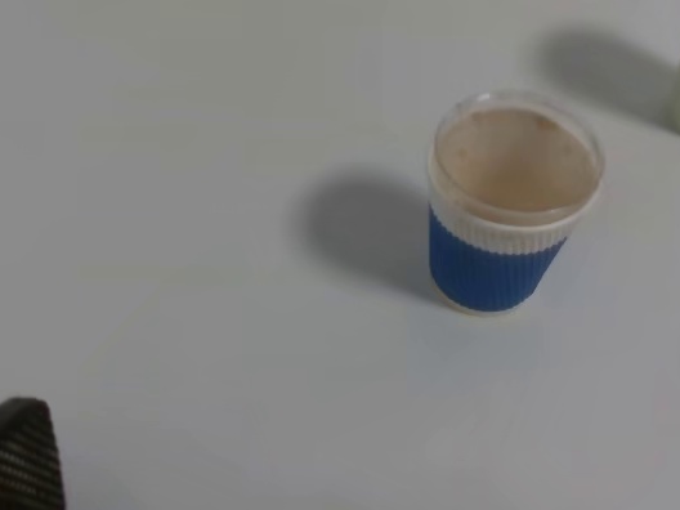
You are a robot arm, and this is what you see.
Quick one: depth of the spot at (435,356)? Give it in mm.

390mm

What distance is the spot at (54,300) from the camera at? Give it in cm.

41.1cm

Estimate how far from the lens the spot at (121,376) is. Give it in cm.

38.2cm

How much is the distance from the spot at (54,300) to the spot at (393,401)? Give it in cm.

18.5cm

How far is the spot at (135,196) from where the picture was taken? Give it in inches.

18.0in

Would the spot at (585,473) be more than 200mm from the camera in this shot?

yes

